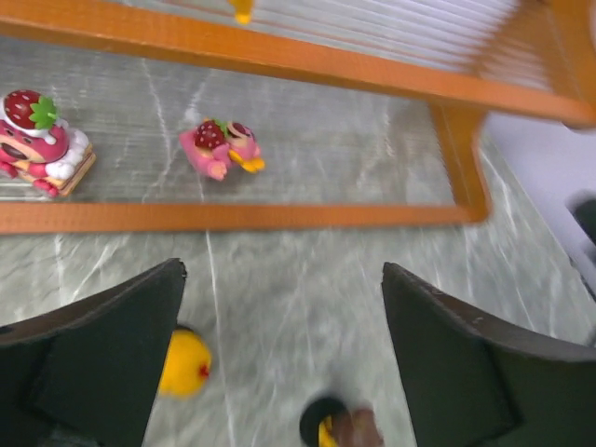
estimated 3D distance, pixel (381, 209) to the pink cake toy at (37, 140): 27.2 cm
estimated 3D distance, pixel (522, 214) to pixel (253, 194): 36.5 cm
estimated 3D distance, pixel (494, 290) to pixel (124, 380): 41.7 cm
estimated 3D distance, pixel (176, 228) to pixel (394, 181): 24.1 cm
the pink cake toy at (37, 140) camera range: 20.5 cm
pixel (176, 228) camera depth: 27.0 cm
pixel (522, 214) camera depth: 47.3 cm
